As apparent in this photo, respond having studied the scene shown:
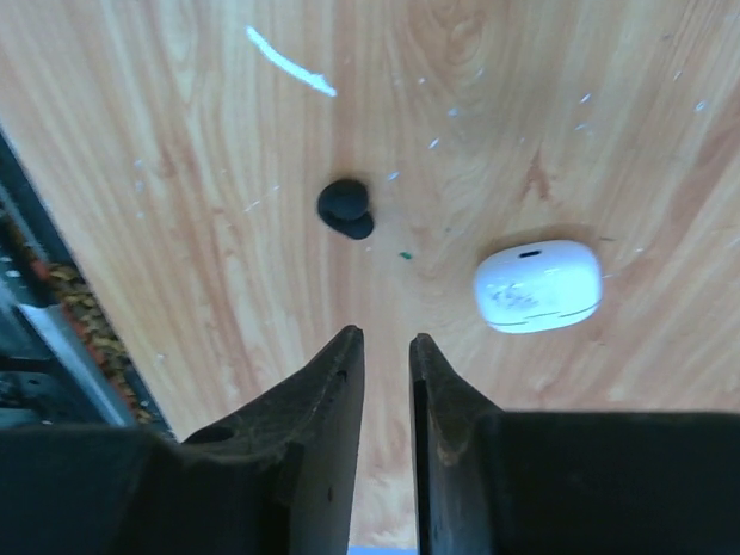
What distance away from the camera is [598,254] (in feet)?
0.730

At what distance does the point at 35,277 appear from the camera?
274 millimetres

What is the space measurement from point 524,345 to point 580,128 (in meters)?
0.133

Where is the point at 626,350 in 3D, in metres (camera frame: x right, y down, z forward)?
(0.142, 0.040, 0.273)

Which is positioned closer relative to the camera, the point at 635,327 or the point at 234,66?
the point at 234,66

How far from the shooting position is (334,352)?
0.125 metres

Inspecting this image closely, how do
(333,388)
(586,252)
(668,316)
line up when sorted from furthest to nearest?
(668,316)
(586,252)
(333,388)

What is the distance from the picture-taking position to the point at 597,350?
0.902 feet

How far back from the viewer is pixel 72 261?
0.279 m

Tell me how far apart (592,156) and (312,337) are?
169mm

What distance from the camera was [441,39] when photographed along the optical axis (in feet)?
0.527

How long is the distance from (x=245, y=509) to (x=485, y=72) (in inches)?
6.11

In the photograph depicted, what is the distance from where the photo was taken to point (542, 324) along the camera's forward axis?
0.737 feet

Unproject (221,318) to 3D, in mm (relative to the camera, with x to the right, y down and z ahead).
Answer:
(-78, 21, 275)

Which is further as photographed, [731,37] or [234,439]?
[731,37]

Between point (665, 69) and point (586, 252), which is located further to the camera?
point (586, 252)

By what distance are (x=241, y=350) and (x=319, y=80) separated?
17.2 centimetres

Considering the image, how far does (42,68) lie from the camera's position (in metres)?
0.180

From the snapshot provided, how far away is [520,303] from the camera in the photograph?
0.707 feet

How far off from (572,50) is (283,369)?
0.747ft

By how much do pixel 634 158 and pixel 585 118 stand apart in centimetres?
2.7

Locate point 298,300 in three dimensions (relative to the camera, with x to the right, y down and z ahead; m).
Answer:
(-0.035, 0.011, 0.261)

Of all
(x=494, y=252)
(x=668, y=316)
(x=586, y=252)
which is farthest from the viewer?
(x=668, y=316)
